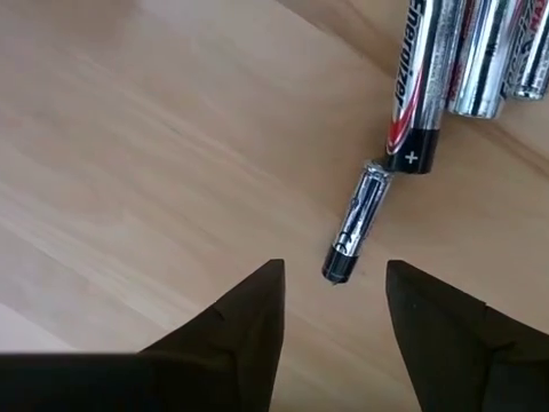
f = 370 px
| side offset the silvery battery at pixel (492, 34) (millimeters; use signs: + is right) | +34 |
